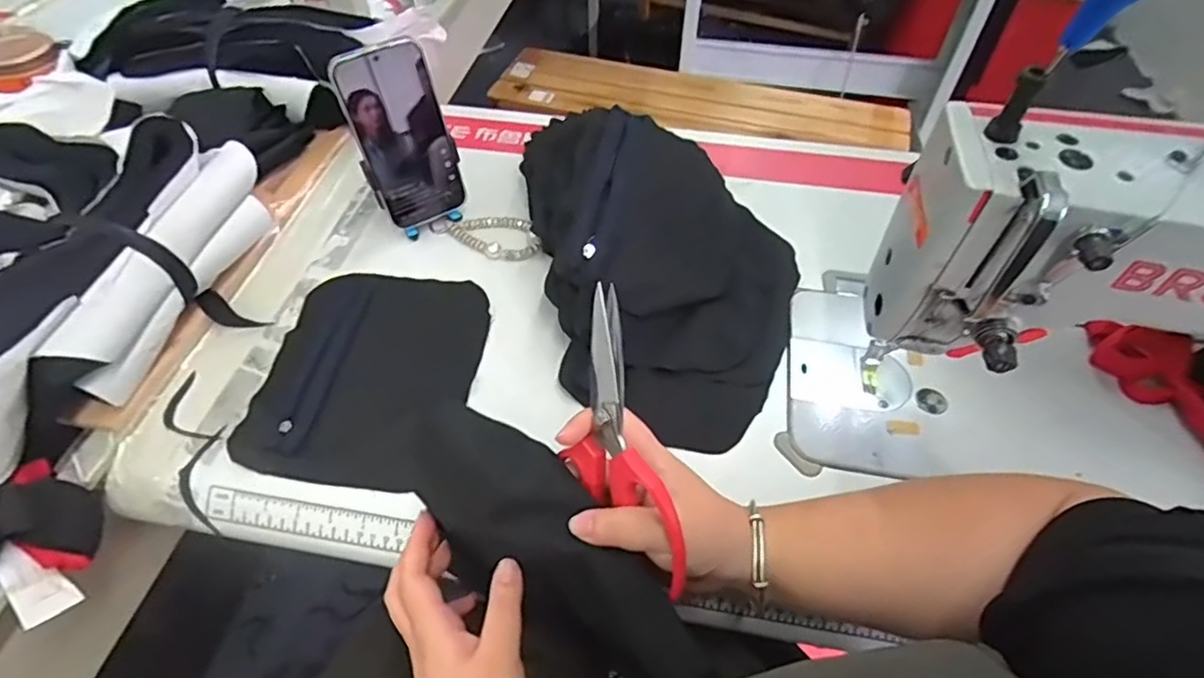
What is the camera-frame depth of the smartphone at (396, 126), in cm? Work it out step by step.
Edge pixels: (349, 52), (417, 237)
Physical span across the view ≈ 17.9 cm
Span in pixels = sqrt((417 - 349)^2 + (237 - 52)^2) = 197 px
Focal length ≈ 620 px
Distance = focal length * physical span / span in pixels = 620 * 17.9 / 197 = 56.3 cm
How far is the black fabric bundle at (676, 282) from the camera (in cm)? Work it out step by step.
Edge pixels: (665, 129), (665, 445)
Physical span across the view ≈ 28.1 cm
Span in pixels = 445 - 129 = 316 px
Distance = focal length * physical span / span in pixels = 620 * 28.1 / 316 = 55.1 cm
